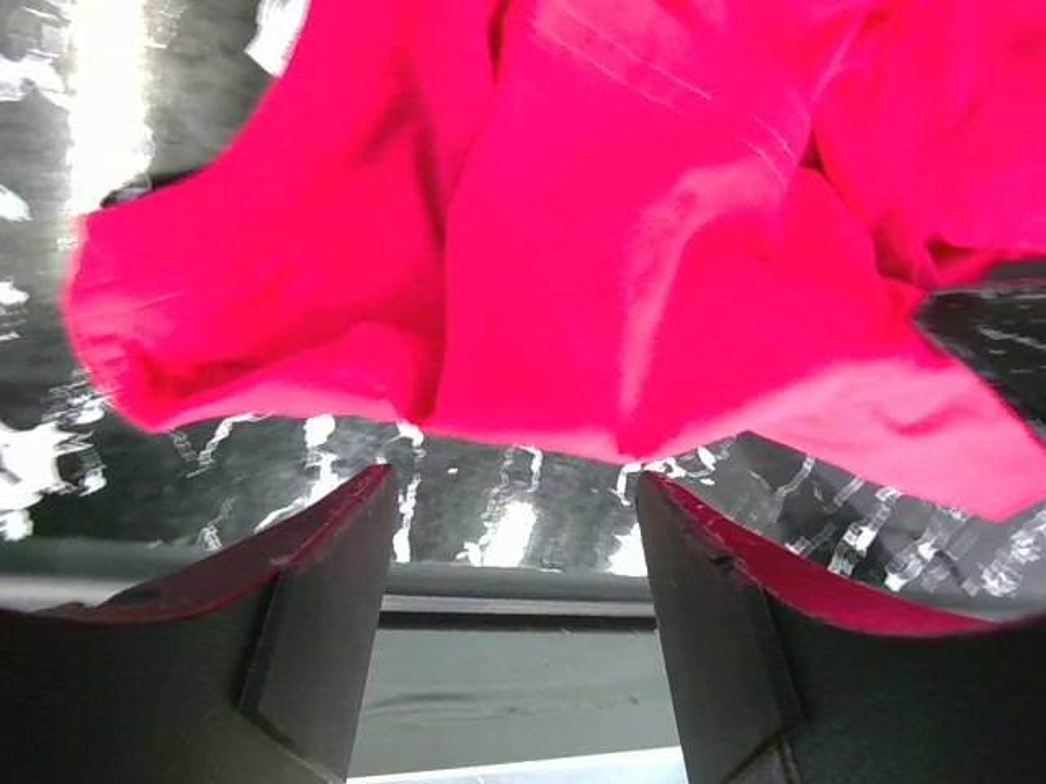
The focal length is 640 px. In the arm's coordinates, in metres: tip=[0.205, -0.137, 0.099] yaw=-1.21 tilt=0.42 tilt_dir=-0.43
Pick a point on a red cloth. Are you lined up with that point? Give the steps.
Red cloth: pixel (641, 229)
Going straight down, the gripper lands at: (494, 431)
Error right in the image ≈ 0.050 m
Error up in the image ≈ 0.040 m
Image right, in the arm's axes = (cos(yaw), sin(yaw)) = (cos(-1.21), sin(-1.21)) = (0.353, -0.936)
Image up, in the arm's axes = (-sin(yaw), cos(yaw)) = (0.936, 0.353)
Move = error right × image right + error up × image up = 0.050 × (0.353, -0.936) + 0.040 × (0.936, 0.353) = (0.055, -0.033) m
Target = tip + move = (0.205, -0.137) + (0.055, -0.033) = (0.260, -0.170) m
Length of the move = √(0.055² + (-0.033)²) = 0.064 m
Lined up (within 0.02 m)? 0.064 ≥ 0.02, so no
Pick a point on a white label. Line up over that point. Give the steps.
White label: pixel (270, 41)
Going straight down, the gripper lands at: (494, 431)
Error right in the image ≈ -0.041 m
Error up in the image ≈ 0.085 m
Image right, in the arm's axes = (cos(yaw), sin(yaw)) = (cos(-1.21), sin(-1.21)) = (0.353, -0.936)
Image up, in the arm's axes = (-sin(yaw), cos(yaw)) = (0.936, 0.353)
Move = error right × image right + error up × image up = -0.041 × (0.353, -0.936) + 0.085 × (0.936, 0.353) = (0.065, 0.068) m
Target = tip + move = (0.205, -0.137) + (0.065, 0.068) = (0.270, -0.069) m
Length of the move = √(0.065² + 0.068²) = 0.094 m
Lined up already (within 0.02 m)? 0.094 ≥ 0.02, so no
